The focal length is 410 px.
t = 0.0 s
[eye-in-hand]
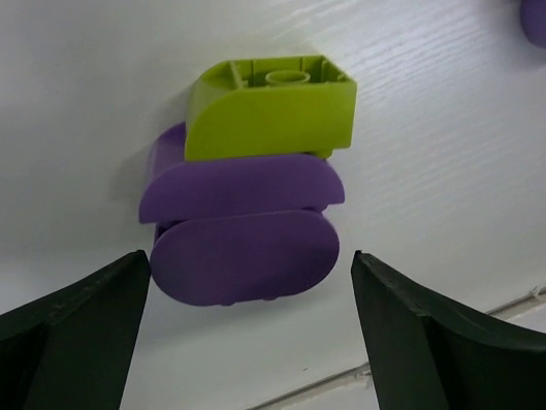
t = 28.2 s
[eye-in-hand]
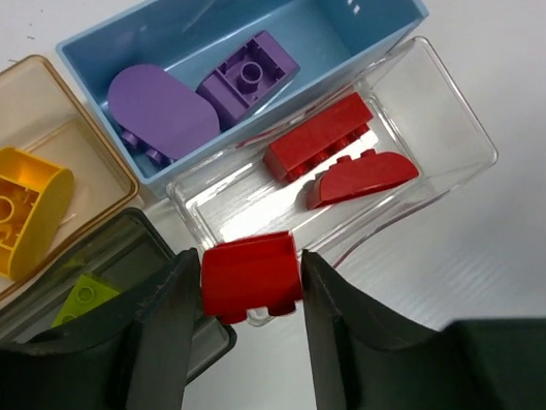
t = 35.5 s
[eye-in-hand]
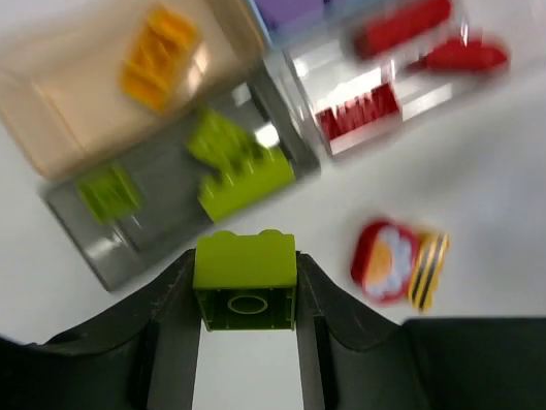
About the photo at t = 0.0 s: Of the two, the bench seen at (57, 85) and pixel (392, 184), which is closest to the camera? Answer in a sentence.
The nearer one is the bench seen at (57, 85).
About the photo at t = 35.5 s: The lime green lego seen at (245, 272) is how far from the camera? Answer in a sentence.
The lime green lego seen at (245, 272) sits about 4.8 inches away.
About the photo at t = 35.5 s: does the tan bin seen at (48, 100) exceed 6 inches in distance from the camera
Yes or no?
yes
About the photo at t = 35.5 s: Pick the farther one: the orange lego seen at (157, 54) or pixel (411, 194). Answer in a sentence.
I think pixel (411, 194).
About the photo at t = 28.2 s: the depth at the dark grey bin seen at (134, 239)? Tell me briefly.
About 9.5 inches from the camera.
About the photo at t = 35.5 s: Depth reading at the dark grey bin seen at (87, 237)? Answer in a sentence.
The camera is 10.4 inches from the dark grey bin seen at (87, 237).
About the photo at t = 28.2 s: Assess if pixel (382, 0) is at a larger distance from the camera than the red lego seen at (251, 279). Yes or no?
yes
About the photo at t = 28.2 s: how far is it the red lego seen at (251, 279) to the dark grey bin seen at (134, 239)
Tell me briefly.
Roughly 4.9 inches.
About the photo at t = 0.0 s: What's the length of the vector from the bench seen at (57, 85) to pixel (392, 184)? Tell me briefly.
~4.9 inches
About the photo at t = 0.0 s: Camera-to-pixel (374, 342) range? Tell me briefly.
Roughly 4.7 inches.
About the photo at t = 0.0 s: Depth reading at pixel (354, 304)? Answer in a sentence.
It's 7.9 inches away.
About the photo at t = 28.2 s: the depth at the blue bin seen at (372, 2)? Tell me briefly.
9.1 inches from the camera.
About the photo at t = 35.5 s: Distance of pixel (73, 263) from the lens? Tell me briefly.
12.5 inches or so.
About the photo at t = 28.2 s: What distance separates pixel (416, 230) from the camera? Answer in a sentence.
Pixel (416, 230) sits about 10.8 inches away.
